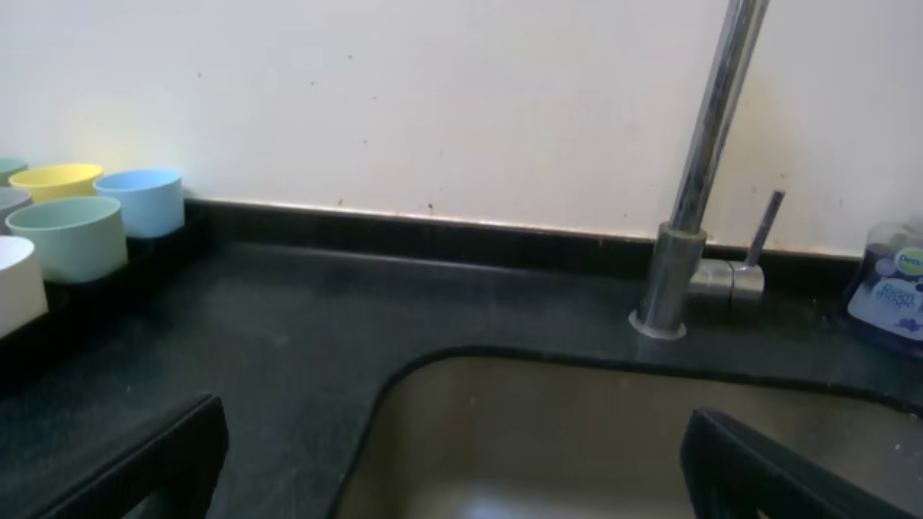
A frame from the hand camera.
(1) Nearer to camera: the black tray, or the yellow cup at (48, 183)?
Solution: The black tray.
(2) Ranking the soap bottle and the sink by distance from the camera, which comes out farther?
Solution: The soap bottle.
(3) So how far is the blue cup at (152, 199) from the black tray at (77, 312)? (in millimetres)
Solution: Roughly 132 mm.
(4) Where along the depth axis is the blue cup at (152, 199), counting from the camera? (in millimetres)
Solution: 441 mm or so.
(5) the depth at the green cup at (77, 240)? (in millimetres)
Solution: I'd estimate 362 mm.
